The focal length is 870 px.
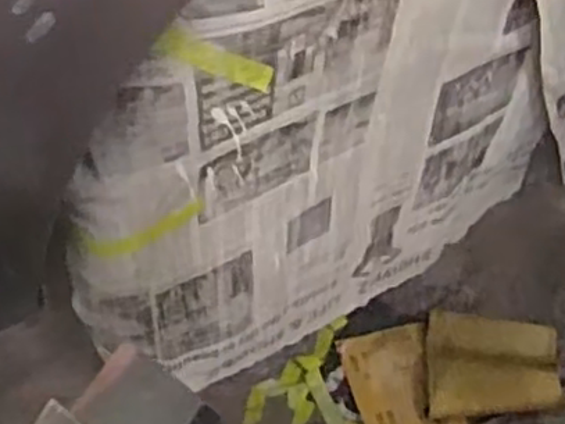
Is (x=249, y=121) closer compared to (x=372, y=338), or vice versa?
(x=249, y=121)

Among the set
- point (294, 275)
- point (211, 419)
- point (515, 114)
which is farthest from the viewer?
point (515, 114)

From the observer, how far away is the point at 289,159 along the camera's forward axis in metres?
0.704

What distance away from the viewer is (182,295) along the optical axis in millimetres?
745

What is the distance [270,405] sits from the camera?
0.920 metres

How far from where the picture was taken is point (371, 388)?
0.937 metres

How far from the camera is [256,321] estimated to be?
0.839 m

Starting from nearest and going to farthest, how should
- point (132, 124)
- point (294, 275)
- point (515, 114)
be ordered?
point (132, 124) < point (294, 275) < point (515, 114)

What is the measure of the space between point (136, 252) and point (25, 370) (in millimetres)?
337

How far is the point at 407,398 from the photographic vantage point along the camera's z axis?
3.064ft

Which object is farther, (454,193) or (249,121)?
(454,193)

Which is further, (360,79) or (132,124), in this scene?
(360,79)

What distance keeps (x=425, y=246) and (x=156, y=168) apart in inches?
17.32

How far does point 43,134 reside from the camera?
631 millimetres

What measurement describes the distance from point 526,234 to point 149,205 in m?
0.568

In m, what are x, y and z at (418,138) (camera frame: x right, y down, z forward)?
(0.124, -0.067, 0.812)

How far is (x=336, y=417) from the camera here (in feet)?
3.009

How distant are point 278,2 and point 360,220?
12.72 inches

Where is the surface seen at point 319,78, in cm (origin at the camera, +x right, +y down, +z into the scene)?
(2.7, -9.8, 65.1)

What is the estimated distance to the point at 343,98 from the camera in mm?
696

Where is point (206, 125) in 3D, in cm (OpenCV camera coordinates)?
(-5.4, -6.0, 61.0)

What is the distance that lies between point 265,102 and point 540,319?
532 mm

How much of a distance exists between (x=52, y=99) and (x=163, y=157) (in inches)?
3.85
